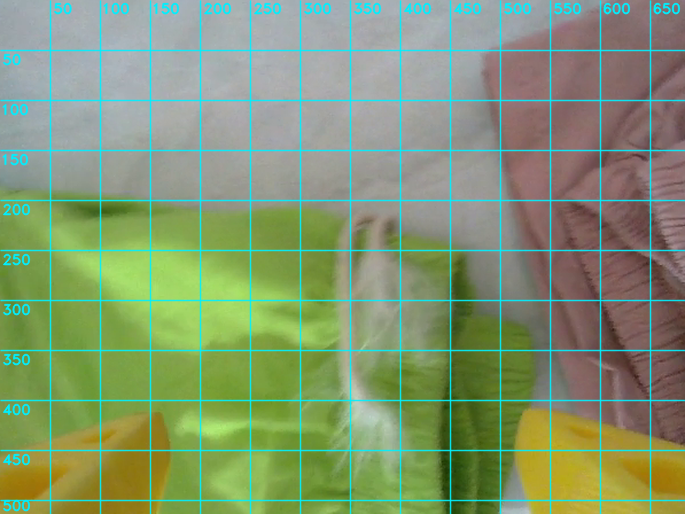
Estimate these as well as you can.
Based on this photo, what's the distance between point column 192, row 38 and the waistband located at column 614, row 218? 0.31 meters
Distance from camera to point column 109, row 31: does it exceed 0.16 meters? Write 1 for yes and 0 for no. 1
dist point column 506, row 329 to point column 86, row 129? 0.37 meters
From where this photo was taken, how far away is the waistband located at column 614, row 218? 0.21 meters
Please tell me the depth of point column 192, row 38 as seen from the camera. 0.33 meters
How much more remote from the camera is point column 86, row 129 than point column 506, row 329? 0.15 meters
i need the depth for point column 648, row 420 0.21 meters
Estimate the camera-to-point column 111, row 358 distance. 0.33 meters
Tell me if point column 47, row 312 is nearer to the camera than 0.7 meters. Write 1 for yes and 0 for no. 1
